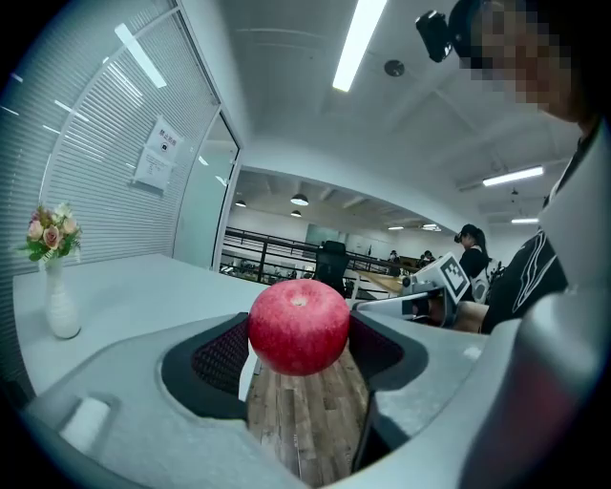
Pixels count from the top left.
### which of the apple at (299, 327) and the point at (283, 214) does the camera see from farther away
Checking the apple at (299, 327) against the point at (283, 214), the farther from the camera turns out to be the point at (283, 214).

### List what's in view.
Apple, gripper, vase of flowers, white table, people, chair, railing, ceiling lights, wall signs.

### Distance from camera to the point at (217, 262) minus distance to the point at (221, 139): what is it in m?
The depth offset of the point at (217, 262) relative to the point at (221, 139) is 0.62 m.

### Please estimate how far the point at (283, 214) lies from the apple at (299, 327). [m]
The straight-line distance between the point at (283, 214) and the apple at (299, 327) is 4.49 m.

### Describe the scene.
A gripper holds a red apple between its jaws in a bright indoor space with a white ceiling and strip lights. A white vase of flowers stands on a white table to the left, and people with head-mounted devices are on the right. Behind them are a railing and a dark chair.

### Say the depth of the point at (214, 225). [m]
The distance between the lens and the point at (214, 225) is 1.91 m.

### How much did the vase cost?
I can't tell the vase's price from a photo.

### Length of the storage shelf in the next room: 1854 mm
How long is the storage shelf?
The storage shelf is 1854 mm long.

